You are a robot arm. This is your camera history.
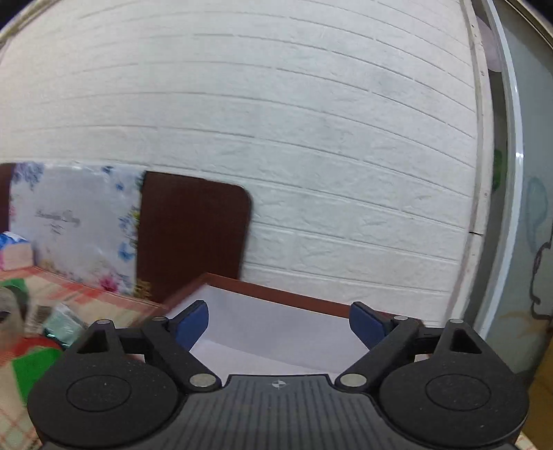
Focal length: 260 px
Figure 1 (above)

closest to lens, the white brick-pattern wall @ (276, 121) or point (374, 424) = point (374, 424)
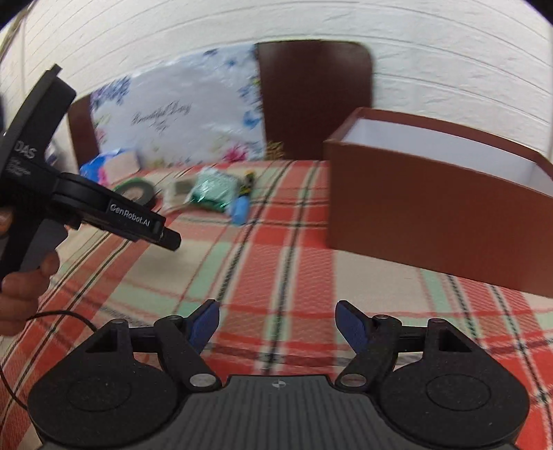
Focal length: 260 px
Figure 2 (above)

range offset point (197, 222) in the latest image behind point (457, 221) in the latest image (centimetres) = 13.6
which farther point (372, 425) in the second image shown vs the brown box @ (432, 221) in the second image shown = brown box @ (432, 221) in the second image shown
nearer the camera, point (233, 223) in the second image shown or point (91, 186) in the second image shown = point (91, 186) in the second image shown
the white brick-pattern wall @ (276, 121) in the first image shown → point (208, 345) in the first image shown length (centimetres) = 37.9
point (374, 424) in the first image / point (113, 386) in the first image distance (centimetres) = 6.1
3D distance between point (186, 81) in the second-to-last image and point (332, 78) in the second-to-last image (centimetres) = 27.8
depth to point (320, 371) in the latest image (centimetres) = 14.3
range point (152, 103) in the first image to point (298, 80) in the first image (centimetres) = 28.4
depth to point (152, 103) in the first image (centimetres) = 40.4
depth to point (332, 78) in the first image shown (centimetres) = 40.8
